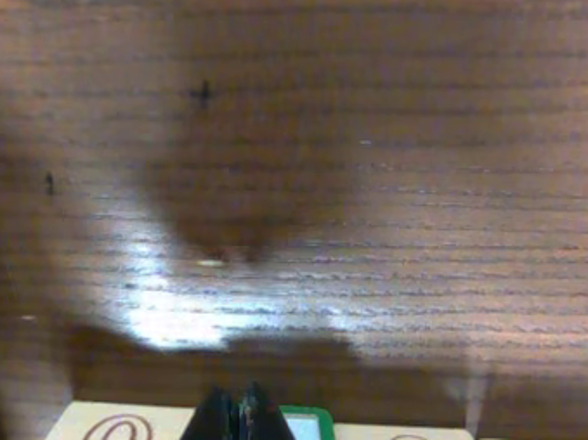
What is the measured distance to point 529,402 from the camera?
129mm

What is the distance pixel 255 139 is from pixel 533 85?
0.055 meters

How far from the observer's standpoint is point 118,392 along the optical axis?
12.5cm

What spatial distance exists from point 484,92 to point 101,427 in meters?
0.104

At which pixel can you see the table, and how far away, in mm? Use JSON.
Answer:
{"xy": [458, 175], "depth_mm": 118}

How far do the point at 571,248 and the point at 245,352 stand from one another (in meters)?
0.071

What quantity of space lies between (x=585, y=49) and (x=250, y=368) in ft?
0.304

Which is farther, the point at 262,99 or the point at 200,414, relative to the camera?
the point at 262,99

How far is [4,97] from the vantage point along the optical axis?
0.111 meters

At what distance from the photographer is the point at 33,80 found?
110mm

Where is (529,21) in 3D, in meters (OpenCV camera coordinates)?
(0.044, -0.038, 0.112)

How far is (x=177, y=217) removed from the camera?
0.117 meters

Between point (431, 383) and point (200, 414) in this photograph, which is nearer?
point (200, 414)

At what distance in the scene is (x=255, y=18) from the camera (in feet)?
0.360

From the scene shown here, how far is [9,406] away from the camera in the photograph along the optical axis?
125 millimetres

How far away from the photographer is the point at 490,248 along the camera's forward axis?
12.1 cm

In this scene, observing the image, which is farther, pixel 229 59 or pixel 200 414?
pixel 229 59

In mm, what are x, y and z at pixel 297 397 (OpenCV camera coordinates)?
(0, 40, 127)
